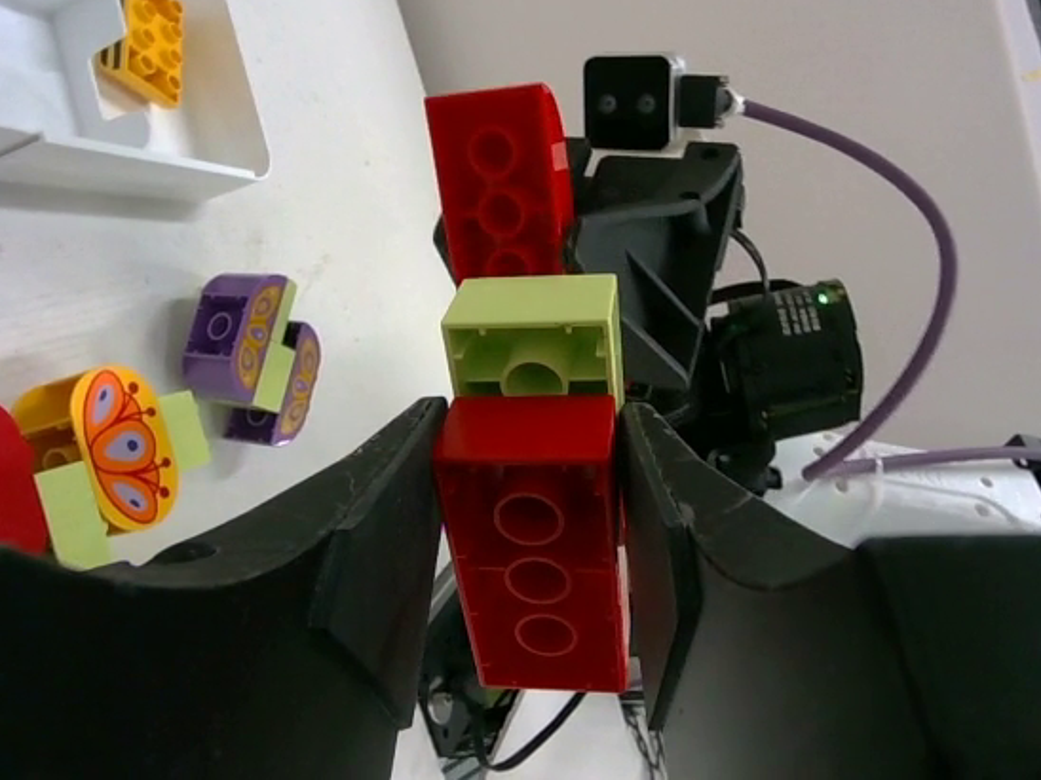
### What's the minimum gripper opening that fits around the purple rounded brick located at <238, 314> (inches)?
Close to 1.4in.

### closest to cam between the red block located at <496, 139> and the purple rounded brick located at <238, 314>?
Should be the red block.

### Depth of the red lego located at <2, 509> from the viewer (inches)?
It's roughly 8.9in from the lens.

